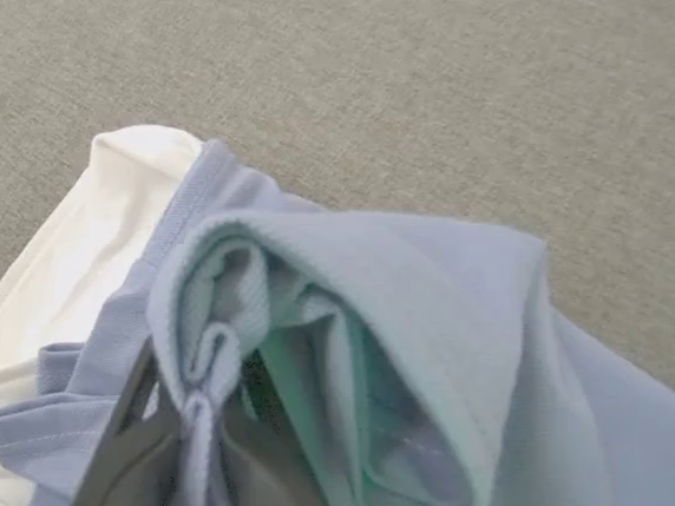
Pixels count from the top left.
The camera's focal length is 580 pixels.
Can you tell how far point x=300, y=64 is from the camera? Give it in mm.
Around 274 millimetres.
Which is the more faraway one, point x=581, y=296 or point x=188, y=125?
Point x=188, y=125.
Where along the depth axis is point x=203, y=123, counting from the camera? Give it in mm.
Around 257 millimetres.
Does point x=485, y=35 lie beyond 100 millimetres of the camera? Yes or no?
Yes.
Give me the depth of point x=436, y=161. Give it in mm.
Around 248 millimetres.
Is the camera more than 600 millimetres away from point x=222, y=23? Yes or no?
No.
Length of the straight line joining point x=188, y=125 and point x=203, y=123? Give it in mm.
Around 7 millimetres.
